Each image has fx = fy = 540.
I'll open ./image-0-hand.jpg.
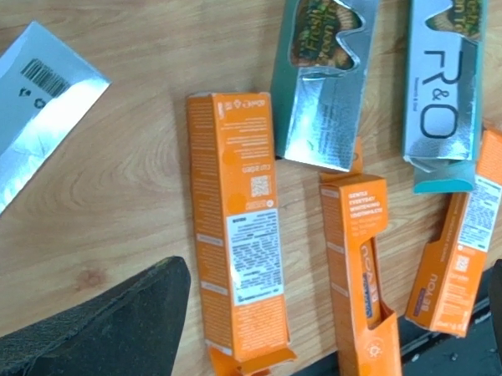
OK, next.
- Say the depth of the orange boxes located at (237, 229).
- 0.318 m
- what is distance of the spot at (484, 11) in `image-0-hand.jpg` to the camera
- 0.372 m
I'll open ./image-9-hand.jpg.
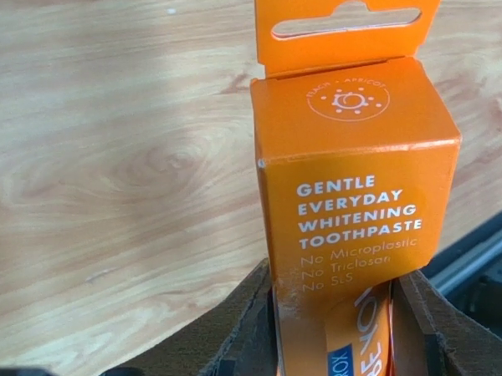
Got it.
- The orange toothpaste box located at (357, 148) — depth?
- 0.094 m
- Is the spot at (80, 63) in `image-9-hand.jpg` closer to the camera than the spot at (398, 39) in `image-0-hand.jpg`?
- Yes
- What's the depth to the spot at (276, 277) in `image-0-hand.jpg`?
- 0.333 m
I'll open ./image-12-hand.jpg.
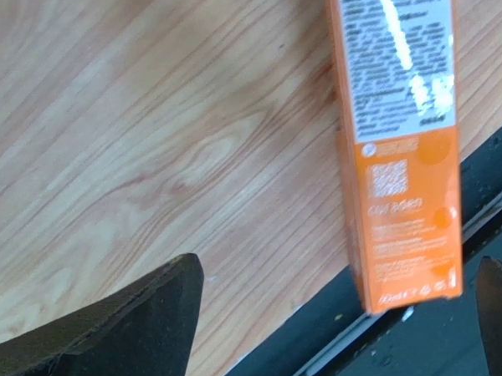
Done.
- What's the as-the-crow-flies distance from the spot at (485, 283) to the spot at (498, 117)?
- 0.099 m
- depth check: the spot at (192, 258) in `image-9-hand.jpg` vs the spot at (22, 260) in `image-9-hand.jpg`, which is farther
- The spot at (192, 258) in `image-9-hand.jpg`
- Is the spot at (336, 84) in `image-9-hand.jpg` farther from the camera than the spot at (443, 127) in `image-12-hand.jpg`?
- No
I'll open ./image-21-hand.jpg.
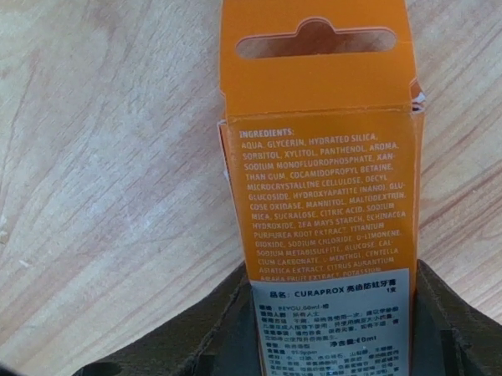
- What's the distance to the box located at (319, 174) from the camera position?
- 0.101 m
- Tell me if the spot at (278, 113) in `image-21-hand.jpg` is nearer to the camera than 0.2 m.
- Yes
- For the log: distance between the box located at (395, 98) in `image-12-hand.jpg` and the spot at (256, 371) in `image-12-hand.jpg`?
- 0.155 m
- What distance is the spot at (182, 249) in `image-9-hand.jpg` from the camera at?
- 0.344 m
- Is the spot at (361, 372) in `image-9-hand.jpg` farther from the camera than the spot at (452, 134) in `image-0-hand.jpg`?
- No
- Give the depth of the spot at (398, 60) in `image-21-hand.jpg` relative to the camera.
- 0.097 m
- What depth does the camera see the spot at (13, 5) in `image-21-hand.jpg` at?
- 0.128 m
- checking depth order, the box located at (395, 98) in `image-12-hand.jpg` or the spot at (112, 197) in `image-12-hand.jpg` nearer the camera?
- The box located at (395, 98) in `image-12-hand.jpg`
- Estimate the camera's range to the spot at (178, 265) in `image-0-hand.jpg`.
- 0.144 m
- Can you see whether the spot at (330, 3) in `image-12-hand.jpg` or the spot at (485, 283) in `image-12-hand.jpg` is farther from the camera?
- The spot at (330, 3) in `image-12-hand.jpg`
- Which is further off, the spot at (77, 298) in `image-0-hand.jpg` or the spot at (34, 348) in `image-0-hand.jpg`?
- The spot at (77, 298) in `image-0-hand.jpg`
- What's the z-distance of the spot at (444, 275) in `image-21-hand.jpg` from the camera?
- 0.148 m
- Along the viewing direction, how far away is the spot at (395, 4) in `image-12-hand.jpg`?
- 0.154 m
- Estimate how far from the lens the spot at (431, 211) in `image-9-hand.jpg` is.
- 0.105 m
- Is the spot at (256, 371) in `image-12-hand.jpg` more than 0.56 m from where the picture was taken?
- No
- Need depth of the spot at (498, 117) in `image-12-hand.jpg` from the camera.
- 0.205 m
